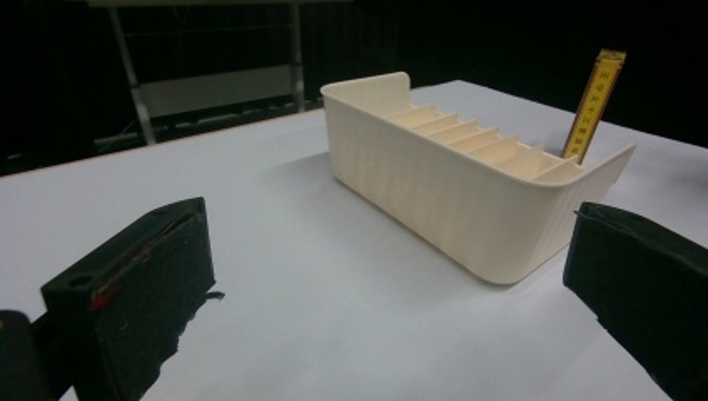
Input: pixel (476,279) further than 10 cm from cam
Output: Yes.
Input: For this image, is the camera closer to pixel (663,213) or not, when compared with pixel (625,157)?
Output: No.
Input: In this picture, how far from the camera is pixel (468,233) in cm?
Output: 25.0 cm.
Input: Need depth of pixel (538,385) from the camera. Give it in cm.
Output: 19.7 cm.
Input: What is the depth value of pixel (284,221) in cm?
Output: 32.0 cm.
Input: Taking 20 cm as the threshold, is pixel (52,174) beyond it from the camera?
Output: Yes.
